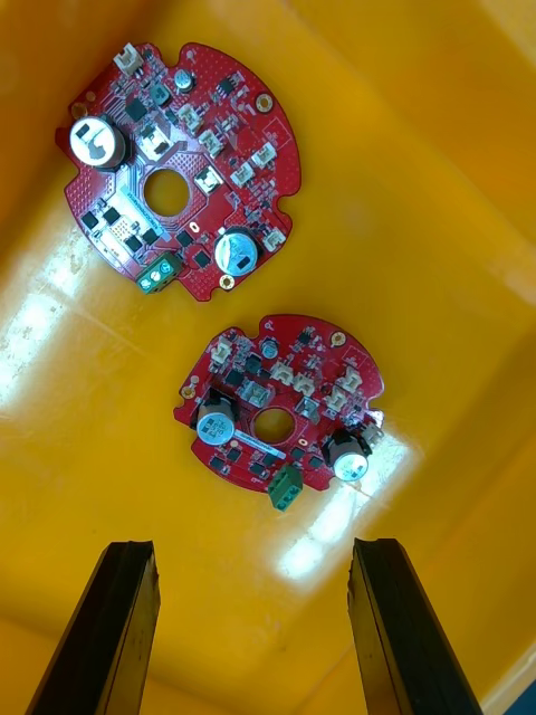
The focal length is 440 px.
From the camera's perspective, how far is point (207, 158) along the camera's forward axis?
0.167 metres

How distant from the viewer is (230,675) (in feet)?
0.799

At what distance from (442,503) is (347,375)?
0.103m

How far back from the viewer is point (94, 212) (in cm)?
17.4

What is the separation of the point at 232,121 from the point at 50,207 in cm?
7.9

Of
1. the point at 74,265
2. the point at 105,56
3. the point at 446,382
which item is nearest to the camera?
the point at 105,56

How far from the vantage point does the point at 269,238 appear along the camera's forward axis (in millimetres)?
174

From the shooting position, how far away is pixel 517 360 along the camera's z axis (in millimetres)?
222

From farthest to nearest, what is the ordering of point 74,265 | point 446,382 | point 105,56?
point 446,382 → point 74,265 → point 105,56

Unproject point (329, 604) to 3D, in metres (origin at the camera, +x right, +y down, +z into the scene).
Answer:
(0.040, 0.143, 0.241)

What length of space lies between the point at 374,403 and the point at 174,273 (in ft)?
0.377

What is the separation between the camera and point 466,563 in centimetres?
22.5

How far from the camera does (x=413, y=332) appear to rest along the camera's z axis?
0.210 metres

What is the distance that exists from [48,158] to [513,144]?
0.175m

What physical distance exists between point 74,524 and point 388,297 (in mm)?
183

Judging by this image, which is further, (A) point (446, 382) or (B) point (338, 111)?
(A) point (446, 382)

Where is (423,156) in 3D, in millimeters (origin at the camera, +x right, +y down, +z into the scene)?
(73, -83, 191)

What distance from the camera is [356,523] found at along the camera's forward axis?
0.231 m

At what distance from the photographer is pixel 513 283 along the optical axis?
0.211 meters

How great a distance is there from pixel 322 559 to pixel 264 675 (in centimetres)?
8.1

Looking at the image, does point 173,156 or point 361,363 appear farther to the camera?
point 361,363

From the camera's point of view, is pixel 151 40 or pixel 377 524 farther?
pixel 377 524

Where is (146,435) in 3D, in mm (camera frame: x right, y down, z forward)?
(-51, 41, 202)
